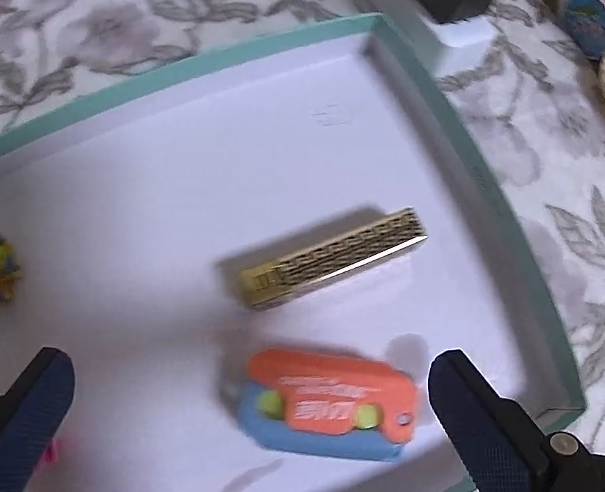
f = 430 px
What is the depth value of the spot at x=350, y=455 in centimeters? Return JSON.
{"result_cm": 15.6}
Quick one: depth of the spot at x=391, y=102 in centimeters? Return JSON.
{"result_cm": 22.6}
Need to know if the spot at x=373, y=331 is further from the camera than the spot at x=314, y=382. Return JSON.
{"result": true}
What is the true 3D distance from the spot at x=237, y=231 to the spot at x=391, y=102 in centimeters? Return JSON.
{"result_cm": 11.2}
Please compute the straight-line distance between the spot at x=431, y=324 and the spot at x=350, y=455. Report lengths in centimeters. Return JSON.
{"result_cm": 7.0}
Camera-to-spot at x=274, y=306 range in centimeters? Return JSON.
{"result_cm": 18.4}
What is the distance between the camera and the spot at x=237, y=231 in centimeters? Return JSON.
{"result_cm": 19.8}
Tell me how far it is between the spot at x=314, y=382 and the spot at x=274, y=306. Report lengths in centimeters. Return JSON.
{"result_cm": 4.0}
